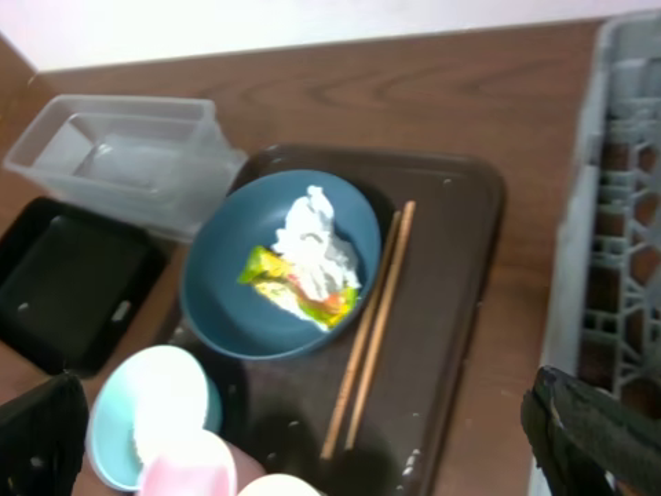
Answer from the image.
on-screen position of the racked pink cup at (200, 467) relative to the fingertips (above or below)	below
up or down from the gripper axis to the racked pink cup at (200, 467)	down
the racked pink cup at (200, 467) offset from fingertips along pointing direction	15.3 cm
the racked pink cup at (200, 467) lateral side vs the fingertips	left
